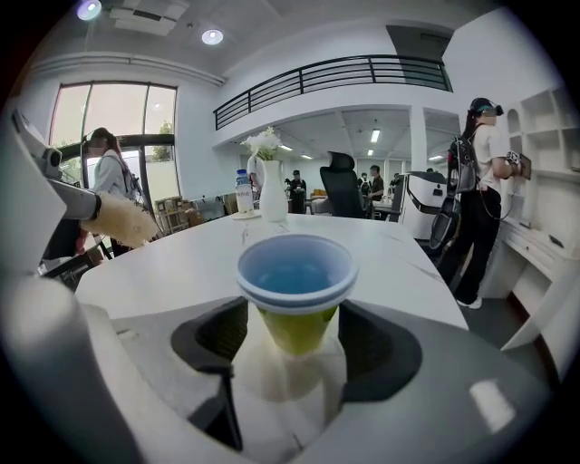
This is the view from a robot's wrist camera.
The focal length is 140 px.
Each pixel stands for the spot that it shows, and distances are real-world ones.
How far from the spot at (395, 296) is the spot at (278, 203)? No need to be exact.
0.4 metres.
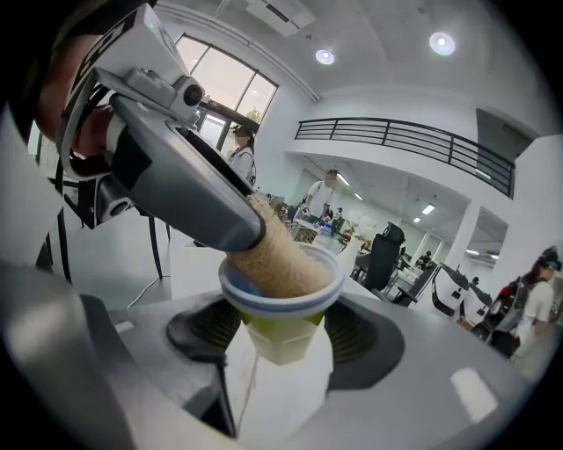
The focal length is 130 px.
How far from the spot at (285, 189) is the spot at (289, 178)? No need to be exact.
0.4 metres.
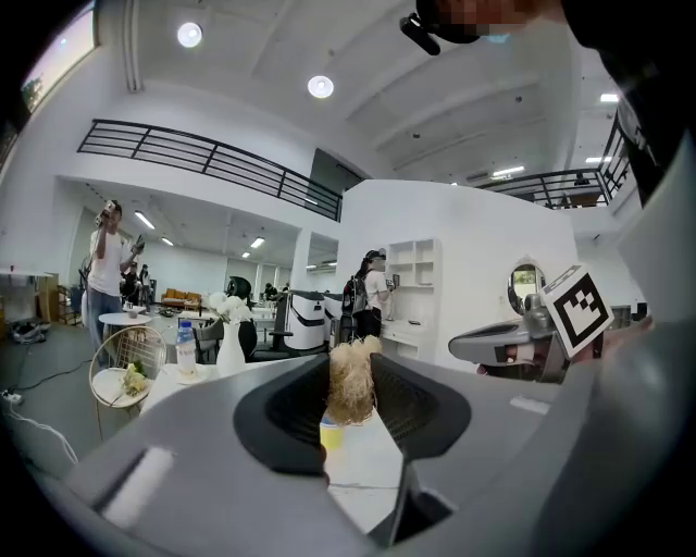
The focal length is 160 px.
How far from the spot at (448, 296) is the spot at (410, 188)? No need to be exact.
1.9 metres.
